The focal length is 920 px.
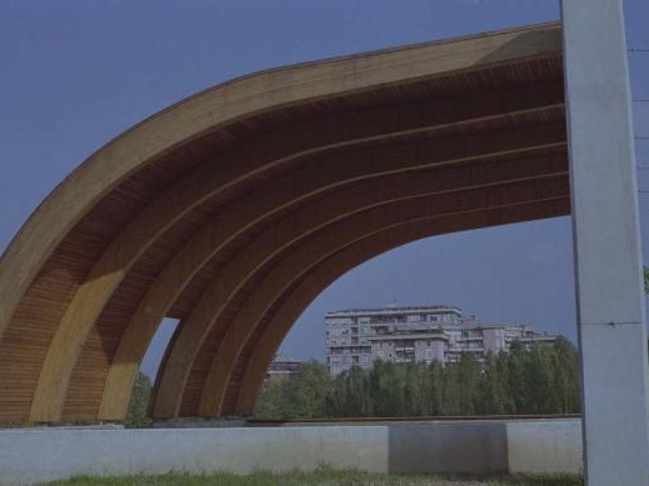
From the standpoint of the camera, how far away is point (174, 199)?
17.0 m

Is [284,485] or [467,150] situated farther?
[467,150]

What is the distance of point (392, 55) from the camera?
13.3 meters

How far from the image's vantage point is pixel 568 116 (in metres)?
11.2

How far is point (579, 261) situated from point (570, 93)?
2.08m

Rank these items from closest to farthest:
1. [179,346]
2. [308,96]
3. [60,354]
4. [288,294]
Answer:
[308,96]
[60,354]
[179,346]
[288,294]

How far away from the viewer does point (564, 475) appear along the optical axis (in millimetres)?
11957

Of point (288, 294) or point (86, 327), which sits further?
point (288, 294)

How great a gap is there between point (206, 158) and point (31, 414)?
557 centimetres

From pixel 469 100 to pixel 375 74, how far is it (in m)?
2.43

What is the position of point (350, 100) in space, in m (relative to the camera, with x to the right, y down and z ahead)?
(0.43, -2.33, 14.97)

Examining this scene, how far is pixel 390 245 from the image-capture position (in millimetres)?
24042

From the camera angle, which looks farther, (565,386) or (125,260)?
(565,386)

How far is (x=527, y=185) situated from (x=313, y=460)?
9.85 metres

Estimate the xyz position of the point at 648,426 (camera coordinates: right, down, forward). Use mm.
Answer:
(3680, 2089, 10445)

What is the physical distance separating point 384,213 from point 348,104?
6530mm

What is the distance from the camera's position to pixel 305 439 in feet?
42.0

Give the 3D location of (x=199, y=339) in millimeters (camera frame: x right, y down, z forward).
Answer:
(-2887, 2223, 21155)

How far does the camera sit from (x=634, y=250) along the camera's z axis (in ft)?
35.2

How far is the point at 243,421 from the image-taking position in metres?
25.0

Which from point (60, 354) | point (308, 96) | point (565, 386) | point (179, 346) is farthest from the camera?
point (565, 386)

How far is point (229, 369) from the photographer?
76.4 feet

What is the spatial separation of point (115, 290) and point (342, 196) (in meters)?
5.17
